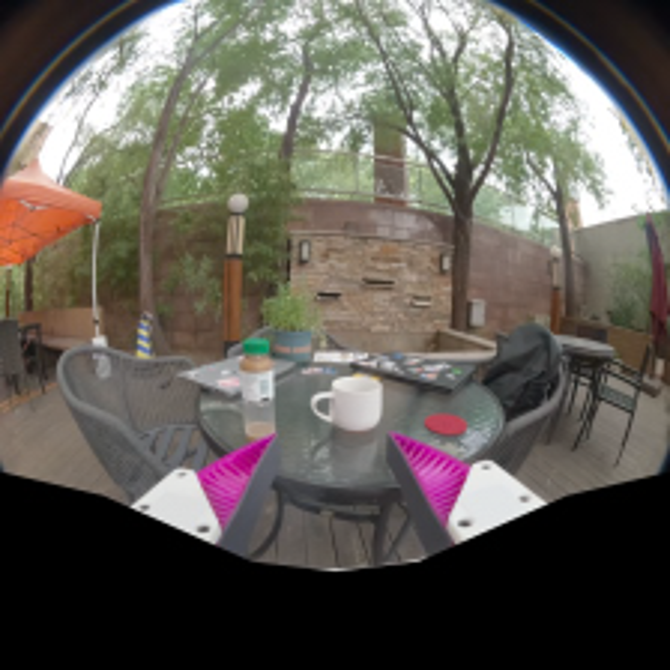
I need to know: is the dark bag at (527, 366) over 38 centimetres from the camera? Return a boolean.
true
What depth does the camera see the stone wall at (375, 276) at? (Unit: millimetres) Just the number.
3897
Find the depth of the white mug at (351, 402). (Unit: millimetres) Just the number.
434
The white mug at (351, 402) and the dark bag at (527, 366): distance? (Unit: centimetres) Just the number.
67.7
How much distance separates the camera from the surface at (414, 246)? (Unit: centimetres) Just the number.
390.7
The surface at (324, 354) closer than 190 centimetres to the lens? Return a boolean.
true
